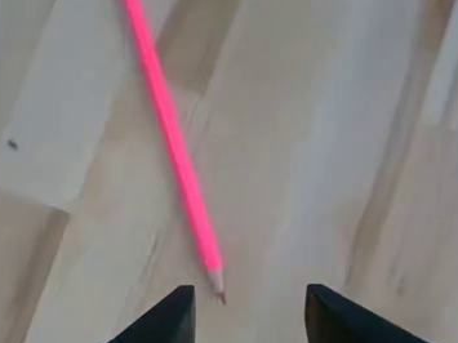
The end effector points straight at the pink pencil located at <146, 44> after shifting 0.04 m to the left and 0.07 m up.
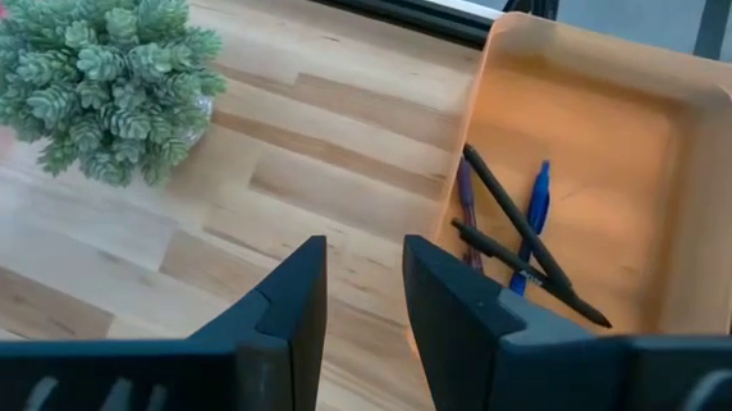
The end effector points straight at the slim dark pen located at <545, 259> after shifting 0.15 m to the right and 0.11 m down.
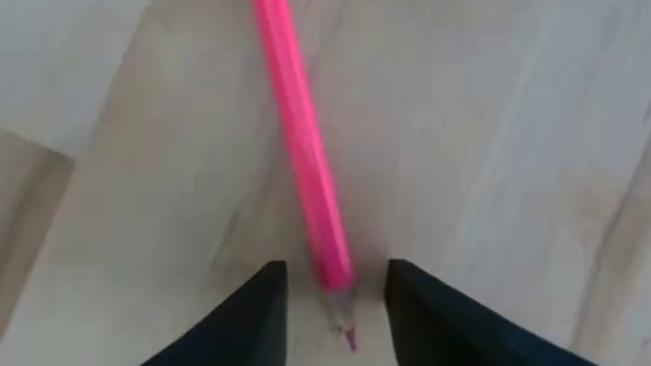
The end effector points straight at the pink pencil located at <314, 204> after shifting 0.01 m to the left and 0.02 m up.
